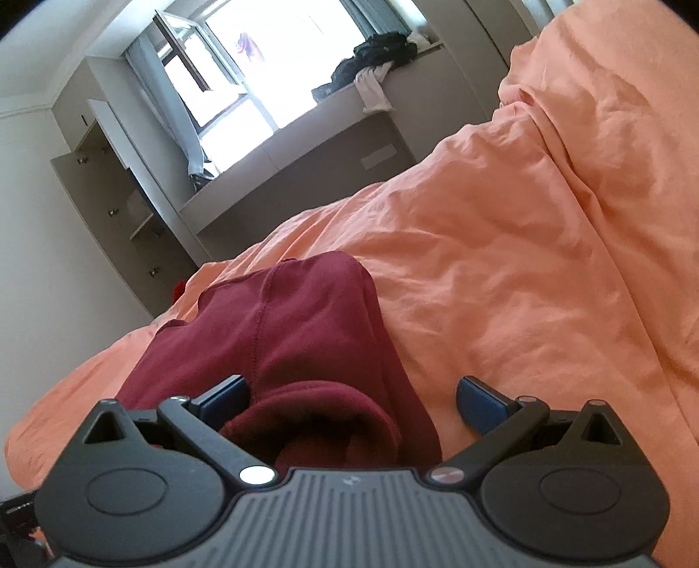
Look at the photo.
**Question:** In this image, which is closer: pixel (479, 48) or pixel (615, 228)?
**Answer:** Pixel (615, 228).

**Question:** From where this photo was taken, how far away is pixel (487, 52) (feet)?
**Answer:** Around 4.1 feet.

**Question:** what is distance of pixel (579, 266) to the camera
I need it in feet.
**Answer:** Around 0.5 feet.

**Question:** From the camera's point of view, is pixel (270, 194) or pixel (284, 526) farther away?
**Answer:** Pixel (270, 194).

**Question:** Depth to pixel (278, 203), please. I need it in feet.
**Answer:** Around 7.5 feet.

